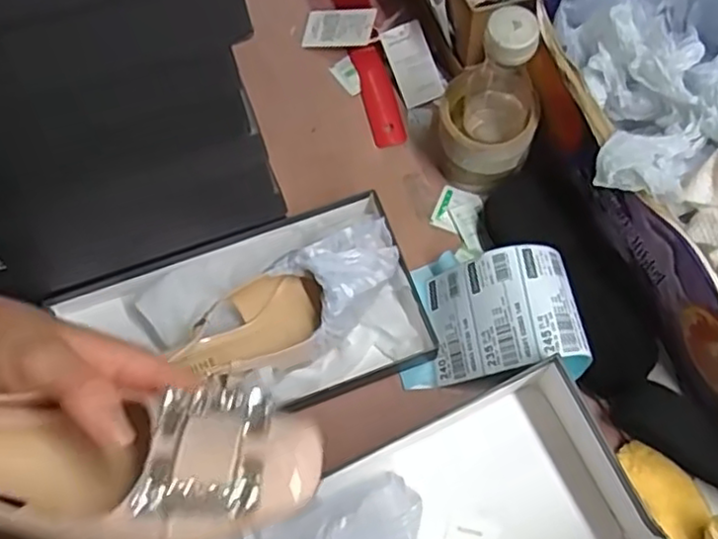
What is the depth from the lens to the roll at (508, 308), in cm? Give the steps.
Opposite edges: (401, 372), (586, 370)
True size across the view ≈ 15.8 cm
Apparent size = √((586 − 401)² + (372 − 370)²) = 185 px
Focal length ≈ 680 px
Distance = focal length × true size / apparent size = 680 × 15.8 / 185 = 58.1 cm
